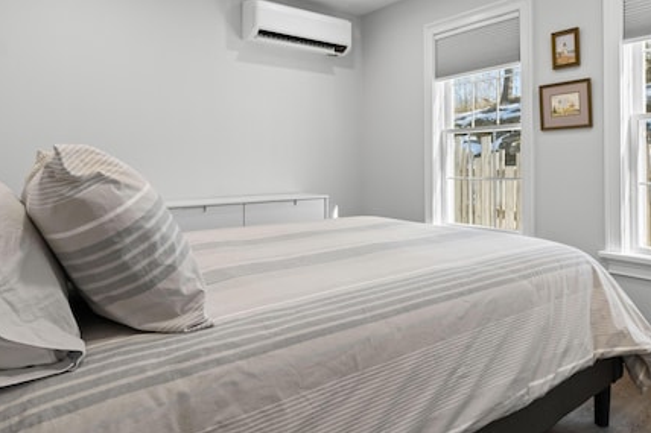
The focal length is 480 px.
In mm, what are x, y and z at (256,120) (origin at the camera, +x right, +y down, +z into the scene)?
(-564, -809, 4079)

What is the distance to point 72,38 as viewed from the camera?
3367 millimetres

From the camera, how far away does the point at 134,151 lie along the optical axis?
3.61m

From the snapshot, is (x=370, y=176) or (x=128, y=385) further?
(x=370, y=176)

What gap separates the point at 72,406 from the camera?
85cm

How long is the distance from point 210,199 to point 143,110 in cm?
80

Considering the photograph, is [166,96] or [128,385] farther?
[166,96]

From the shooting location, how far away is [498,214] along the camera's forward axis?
3.55 metres

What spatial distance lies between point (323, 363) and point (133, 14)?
3.32 meters

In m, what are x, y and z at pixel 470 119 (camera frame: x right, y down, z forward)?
(1.18, -0.79, 3.72)

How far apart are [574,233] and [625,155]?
0.57m

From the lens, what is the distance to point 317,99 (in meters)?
4.37

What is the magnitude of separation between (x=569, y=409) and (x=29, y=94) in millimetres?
3520

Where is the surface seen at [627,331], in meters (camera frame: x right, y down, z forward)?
(1.16, 0.44, 1.73)

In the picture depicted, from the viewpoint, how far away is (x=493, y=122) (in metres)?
3.53

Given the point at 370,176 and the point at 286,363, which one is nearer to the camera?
the point at 286,363

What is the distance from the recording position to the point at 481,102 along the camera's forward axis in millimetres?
3622

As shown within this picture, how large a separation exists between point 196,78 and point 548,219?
9.19ft

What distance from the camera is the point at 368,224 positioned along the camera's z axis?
2610 mm

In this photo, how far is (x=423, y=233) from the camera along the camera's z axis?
231 cm

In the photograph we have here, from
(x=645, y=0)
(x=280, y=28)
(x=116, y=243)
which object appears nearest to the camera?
(x=116, y=243)

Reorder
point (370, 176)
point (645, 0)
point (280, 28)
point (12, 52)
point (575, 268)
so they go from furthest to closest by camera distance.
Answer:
point (370, 176), point (280, 28), point (12, 52), point (645, 0), point (575, 268)

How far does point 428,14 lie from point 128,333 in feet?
11.8
